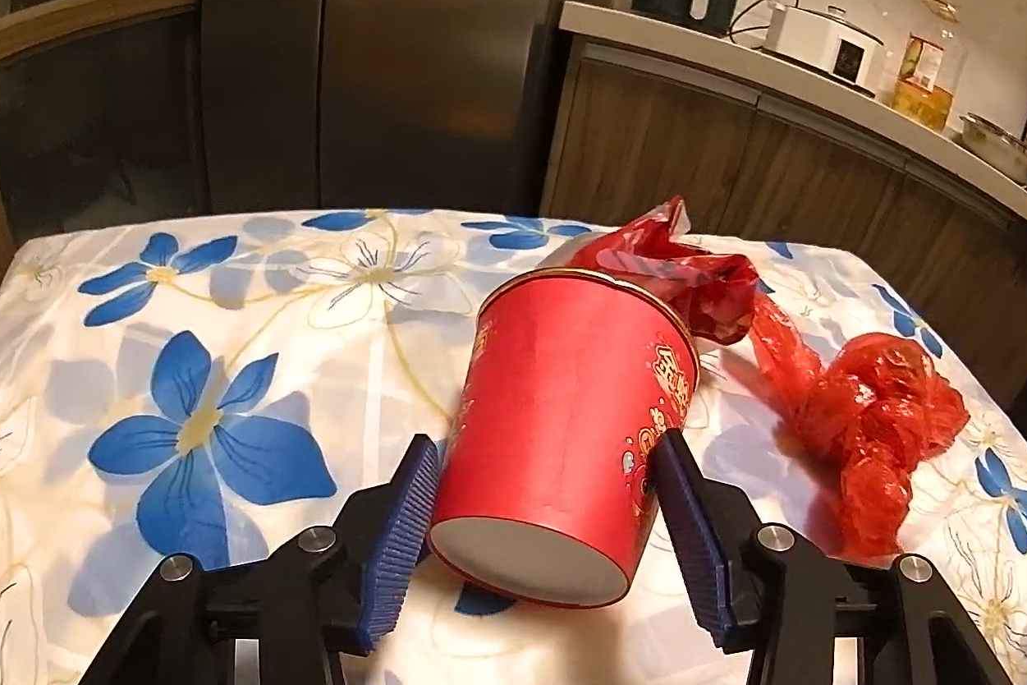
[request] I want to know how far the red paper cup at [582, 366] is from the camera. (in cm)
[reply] about 12.7 cm
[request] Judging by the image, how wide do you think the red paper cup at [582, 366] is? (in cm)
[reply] about 5.0 cm
